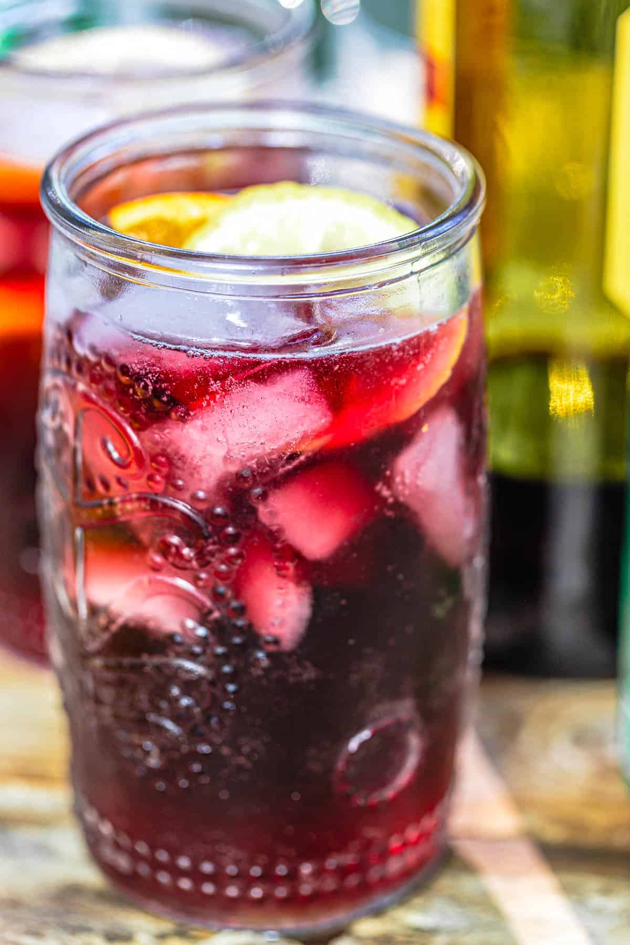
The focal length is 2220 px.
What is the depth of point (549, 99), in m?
0.48
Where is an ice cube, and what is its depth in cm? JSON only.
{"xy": [249, 426], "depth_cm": 38.4}
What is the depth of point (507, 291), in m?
0.50
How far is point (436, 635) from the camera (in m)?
0.42
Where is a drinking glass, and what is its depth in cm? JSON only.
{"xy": [265, 517], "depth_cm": 39.0}
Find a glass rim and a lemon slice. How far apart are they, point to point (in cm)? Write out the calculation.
Glass rim: at (268, 267), depth ≈ 37.4 cm
Lemon slice: at (297, 222), depth ≈ 40.7 cm
Offset across the image ≈ 1.2 cm
Depth offset = 40.7 − 37.4 = 3.3 cm
Straight-line distance = √(offset across the image² + depth offset²) = √(1.2² + 3.3²) = 3.5 cm
